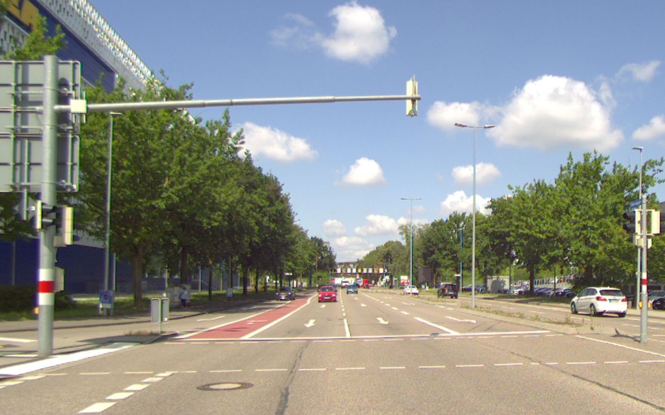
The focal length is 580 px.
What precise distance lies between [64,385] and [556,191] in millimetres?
44019

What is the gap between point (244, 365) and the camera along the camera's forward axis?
11.6 metres

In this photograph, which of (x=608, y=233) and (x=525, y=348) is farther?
(x=608, y=233)

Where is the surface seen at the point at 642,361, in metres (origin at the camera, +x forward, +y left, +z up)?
(10.27, -5.98, -2.83)

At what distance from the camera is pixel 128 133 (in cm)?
3301

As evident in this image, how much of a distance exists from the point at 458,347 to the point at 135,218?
94.3 ft

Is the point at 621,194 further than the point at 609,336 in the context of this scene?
Yes

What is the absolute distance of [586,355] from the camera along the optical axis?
37.1 ft

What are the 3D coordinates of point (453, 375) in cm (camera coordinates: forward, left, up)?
(944, -206, -274)

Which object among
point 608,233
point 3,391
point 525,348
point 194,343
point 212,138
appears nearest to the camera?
point 3,391

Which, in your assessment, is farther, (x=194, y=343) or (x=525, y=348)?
(x=194, y=343)

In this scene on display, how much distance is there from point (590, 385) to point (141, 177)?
3179cm

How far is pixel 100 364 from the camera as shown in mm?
12285

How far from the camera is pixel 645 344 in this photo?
12.6m

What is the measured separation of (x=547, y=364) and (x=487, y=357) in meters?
1.50

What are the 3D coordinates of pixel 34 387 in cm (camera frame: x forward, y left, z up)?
(941, 456, -270)

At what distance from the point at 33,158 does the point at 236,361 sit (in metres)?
6.43

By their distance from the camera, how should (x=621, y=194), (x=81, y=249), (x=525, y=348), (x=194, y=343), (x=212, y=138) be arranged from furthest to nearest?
(x=81, y=249) > (x=621, y=194) > (x=212, y=138) > (x=194, y=343) > (x=525, y=348)

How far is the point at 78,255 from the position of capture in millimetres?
62618

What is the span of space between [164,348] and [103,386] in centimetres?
609

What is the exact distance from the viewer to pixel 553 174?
50.9 meters

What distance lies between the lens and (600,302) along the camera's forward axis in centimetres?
2798

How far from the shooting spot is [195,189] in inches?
1391
